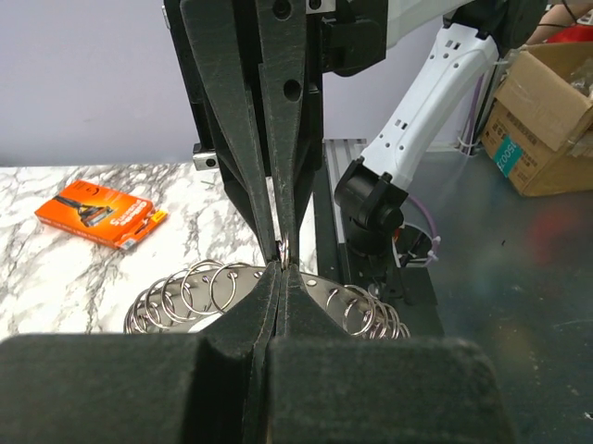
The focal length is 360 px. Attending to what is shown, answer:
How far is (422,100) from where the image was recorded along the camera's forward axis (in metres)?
0.430

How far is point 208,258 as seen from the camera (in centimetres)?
56.6

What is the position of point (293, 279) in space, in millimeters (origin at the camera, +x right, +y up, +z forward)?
(-2, -18, 122)

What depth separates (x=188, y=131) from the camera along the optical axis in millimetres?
756

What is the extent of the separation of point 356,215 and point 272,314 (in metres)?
0.395

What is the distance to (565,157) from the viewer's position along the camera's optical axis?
0.572 meters

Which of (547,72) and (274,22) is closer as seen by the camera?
(274,22)

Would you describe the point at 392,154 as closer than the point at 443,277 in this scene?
Yes

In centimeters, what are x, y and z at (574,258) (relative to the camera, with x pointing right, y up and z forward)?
(42.3, -5.0, 55.2)

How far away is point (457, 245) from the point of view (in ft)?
1.890

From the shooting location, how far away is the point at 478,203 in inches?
25.38

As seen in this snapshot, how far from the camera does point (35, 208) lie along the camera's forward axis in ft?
2.147

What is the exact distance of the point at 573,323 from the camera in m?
0.474

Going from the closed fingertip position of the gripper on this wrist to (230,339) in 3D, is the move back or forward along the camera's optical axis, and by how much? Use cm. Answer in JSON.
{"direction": "back", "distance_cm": 7.5}

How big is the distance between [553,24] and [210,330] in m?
0.776

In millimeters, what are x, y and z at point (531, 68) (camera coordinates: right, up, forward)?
(375, 254, 578)

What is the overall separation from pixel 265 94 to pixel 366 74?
0.598m

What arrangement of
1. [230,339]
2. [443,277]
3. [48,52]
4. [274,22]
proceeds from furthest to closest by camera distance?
1. [48,52]
2. [443,277]
3. [274,22]
4. [230,339]

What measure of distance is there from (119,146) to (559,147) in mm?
823

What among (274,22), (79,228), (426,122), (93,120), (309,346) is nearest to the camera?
(309,346)

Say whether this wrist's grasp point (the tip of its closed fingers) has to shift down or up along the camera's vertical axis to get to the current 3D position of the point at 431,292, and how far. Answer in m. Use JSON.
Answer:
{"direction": "down", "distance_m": 0.075}

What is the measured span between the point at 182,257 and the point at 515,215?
0.564 meters

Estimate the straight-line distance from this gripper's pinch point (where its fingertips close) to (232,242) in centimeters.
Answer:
45.1

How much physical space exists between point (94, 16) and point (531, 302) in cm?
81.6

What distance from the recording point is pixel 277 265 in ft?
0.474

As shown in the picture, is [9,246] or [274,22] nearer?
[274,22]

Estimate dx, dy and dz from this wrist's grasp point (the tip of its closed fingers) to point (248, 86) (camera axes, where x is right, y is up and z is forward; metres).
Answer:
(-0.016, 0.082, 0.015)
